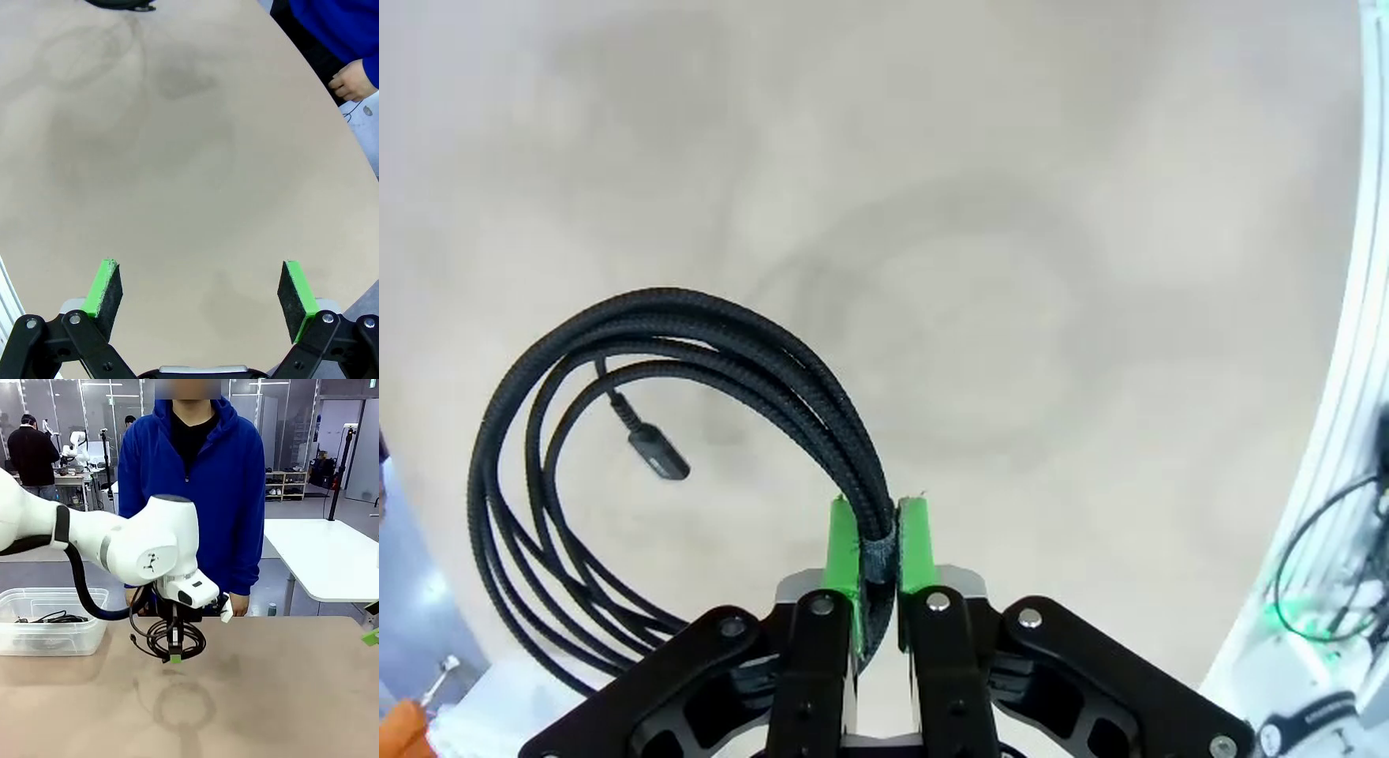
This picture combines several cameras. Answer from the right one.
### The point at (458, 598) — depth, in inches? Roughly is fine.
Approx. 14 in.

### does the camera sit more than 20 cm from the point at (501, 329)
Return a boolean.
True

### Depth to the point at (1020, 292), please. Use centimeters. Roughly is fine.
Approx. 24 cm.

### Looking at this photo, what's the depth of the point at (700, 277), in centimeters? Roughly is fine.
Approx. 24 cm.

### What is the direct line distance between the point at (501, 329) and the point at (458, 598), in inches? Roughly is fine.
Approx. 10 in.

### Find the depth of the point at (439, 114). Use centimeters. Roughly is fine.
Approx. 21 cm.

